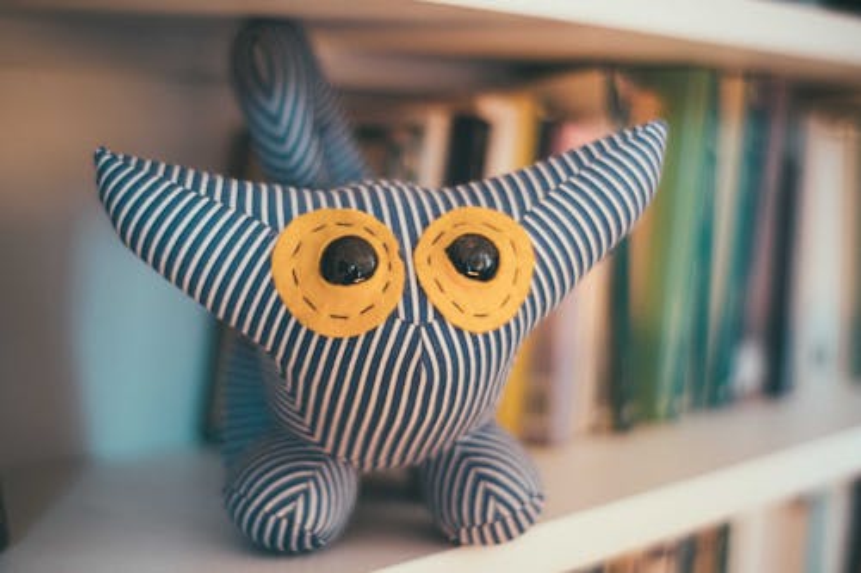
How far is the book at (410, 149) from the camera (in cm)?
64.7
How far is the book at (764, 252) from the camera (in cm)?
74.0
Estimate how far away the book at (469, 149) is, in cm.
60.2
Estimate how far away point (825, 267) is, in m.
0.828
